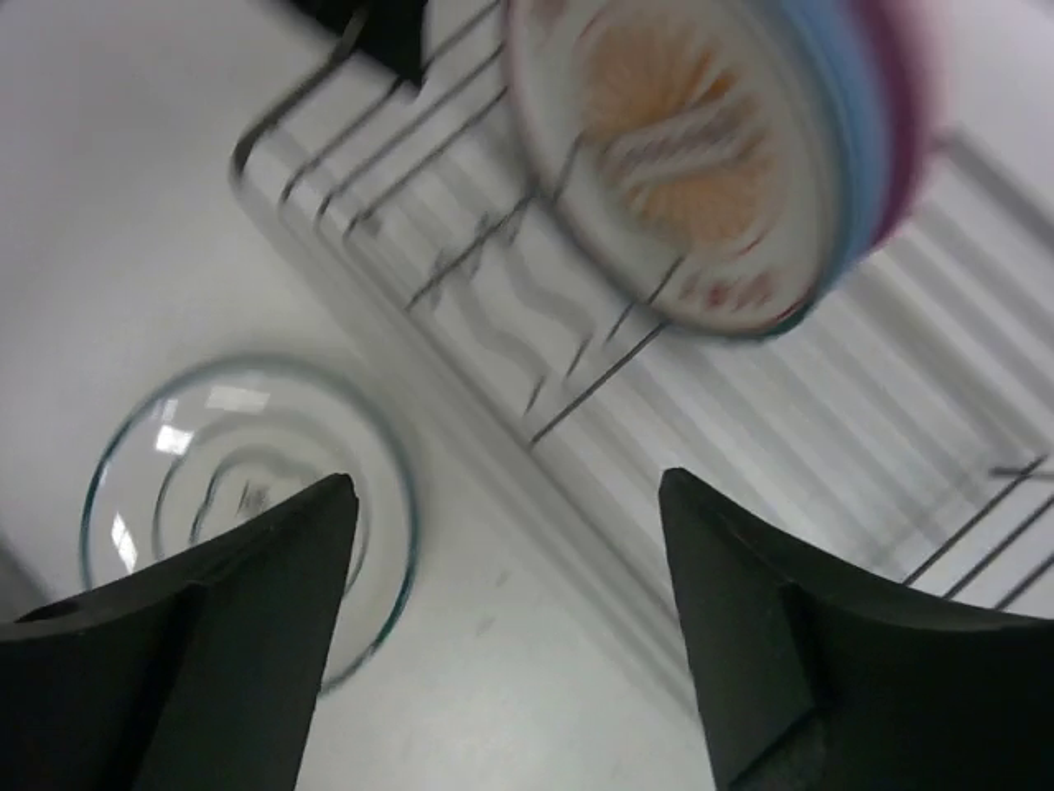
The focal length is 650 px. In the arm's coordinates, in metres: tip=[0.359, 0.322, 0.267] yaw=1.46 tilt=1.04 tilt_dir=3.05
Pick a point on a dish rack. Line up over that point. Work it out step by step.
Dish rack: at (886, 429)
Spot straight below the gripper: (544, 501)
Gap right in the picture: about 0.199 m
Gap up in the picture: about 0.037 m
Picture right, in the arm's axes = (cos(yaw), sin(yaw)) = (cos(1.46), sin(1.46)) = (0.111, 0.994)
Picture up, in the arm's axes = (-sin(yaw), cos(yaw)) = (-0.994, 0.111)
Move = gap right * picture right + gap up * picture up = 0.199 * (0.111, 0.994) + 0.037 * (-0.994, 0.111) = (-0.015, 0.202) m
New position = tip + move = (0.359, 0.322) + (-0.015, 0.202) = (0.344, 0.524) m
Distance to move = sqrt((-0.015)^2 + 0.202^2) = 0.203 m
Lined up before the move (within 0.02 m)? 0.203 >= 0.02, so no
